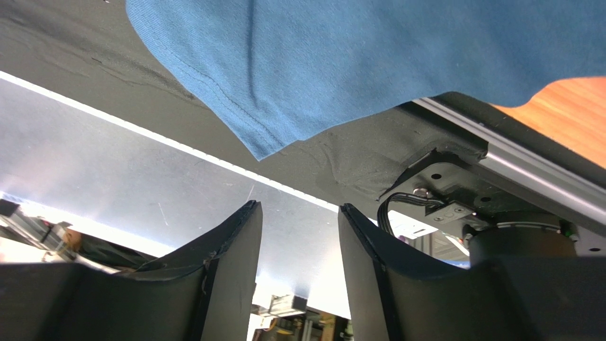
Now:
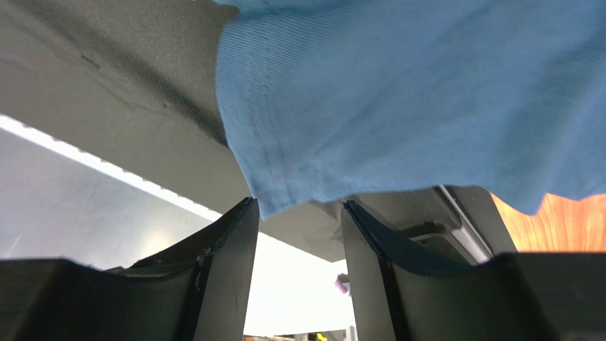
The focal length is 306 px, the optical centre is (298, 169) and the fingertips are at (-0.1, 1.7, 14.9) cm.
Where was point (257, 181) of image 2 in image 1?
[234, 123]
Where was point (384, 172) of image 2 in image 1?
[336, 98]
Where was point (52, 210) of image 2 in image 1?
[157, 178]
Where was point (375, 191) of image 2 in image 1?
[346, 122]
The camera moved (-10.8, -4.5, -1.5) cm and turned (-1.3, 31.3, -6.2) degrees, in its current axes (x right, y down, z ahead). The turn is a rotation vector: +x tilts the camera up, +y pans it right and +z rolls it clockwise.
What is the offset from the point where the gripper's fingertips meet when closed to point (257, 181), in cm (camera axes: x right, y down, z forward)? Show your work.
Match in image 1: (234, 123)
Lens distortion: small
With the camera's turn undone = (234, 123) rotated by (1.3, -31.3, 6.2) degrees = (20, 79)
Parallax in x = 20 − 257 = -237 px
Pixels from centre = 20 − 298 = -278 px
Depth = (focal length × move right − pixels from centre × move ahead) ÷ parallax = (306 × (-10.8) − (-278) × (-1.5)) ÷ (-237) = (-3304.8 − 417) ÷ (-237) = -3721.8 ÷ (-237) = 15.7 cm
Right of the camera = (x − centre x) × depth ÷ focal length = (257 − 298) × 15.7 ÷ 306 = -2.1 cm
Down from the camera = (y − centre y) × depth ÷ focal length = (181 − 169) × 15.7 ÷ 306 = 0.6 cm
Offset = (right, down, depth) − fingertips = (-2.1, 0.6, 15.7) − (-0.1, 1.7, 14.9) = (-2.0, -1.1, 0.8) cm
Between the fingers? maybe
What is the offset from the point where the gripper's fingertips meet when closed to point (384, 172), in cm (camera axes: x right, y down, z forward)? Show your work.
Match in image 1: (336, 98)
Lens distortion: small
With the camera's turn undone = (336, 98) rotated by (1.3, -31.3, 6.2) degrees = (169, 80)
Parallax in x = 169 − 384 = -215 px
Pixels from centre = 169 − 298 = -129 px
Depth = (focal length × move right − pixels from centre × move ahead) ÷ parallax = (306 × (-10.8) − (-129) × (-1.5)) ÷ (-215) = (-3304.8 − 193.5) ÷ (-215) = -3498.3 ÷ (-215) = 16.3 cm
Right of the camera = (x − centre x) × depth ÷ focal length = (384 − 298) × 16.3 ÷ 306 = 4.6 cm
Down from the camera = (y − centre y) × depth ÷ focal length = (172 − 169) × 16.3 ÷ 306 = 0.2 cm
Offset = (right, down, depth) − fingertips = (4.6, 0.2, 16.3) − (-0.1, 1.7, 14.9) = (4.7, -1.5, 1.4) cm
Between the fingers? no
